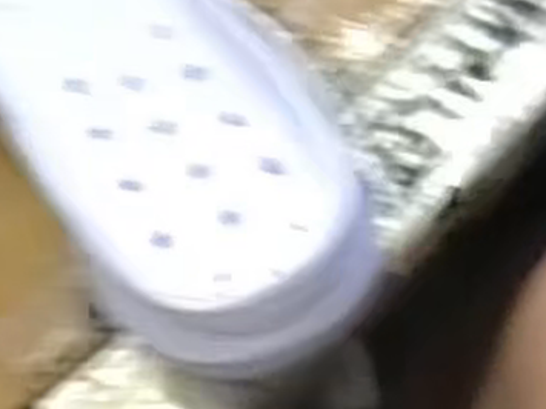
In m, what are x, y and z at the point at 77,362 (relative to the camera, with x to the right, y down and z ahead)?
(-0.064, 0.051, 0.402)

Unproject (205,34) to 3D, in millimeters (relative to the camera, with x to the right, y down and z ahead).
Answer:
(-21, -53, 377)

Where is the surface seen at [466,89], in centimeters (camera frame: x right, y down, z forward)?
(6.9, -4.1, 42.5)

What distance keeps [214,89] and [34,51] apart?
2.34 inches

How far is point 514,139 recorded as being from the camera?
0.42m

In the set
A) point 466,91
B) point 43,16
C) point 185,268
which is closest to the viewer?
point 185,268

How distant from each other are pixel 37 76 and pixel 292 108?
0.08 m

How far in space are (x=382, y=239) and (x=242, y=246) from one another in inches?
2.95

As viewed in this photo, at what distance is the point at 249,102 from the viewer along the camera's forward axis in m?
0.36

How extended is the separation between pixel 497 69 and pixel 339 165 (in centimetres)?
10.3

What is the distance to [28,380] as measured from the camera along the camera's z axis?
39.6cm

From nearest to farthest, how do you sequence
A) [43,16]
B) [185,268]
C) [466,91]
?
1. [185,268]
2. [43,16]
3. [466,91]

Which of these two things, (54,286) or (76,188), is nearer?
(76,188)

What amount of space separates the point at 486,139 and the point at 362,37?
5.9cm

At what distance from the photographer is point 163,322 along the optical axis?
12.83 inches

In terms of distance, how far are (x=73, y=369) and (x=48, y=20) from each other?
114 mm

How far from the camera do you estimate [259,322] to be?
32.0 centimetres

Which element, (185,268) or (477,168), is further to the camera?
(477,168)

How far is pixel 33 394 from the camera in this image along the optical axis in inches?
15.59

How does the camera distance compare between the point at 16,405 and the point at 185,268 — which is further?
the point at 16,405

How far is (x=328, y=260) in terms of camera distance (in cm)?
32.1

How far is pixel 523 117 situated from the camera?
1.377ft

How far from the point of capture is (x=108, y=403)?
1.293 ft
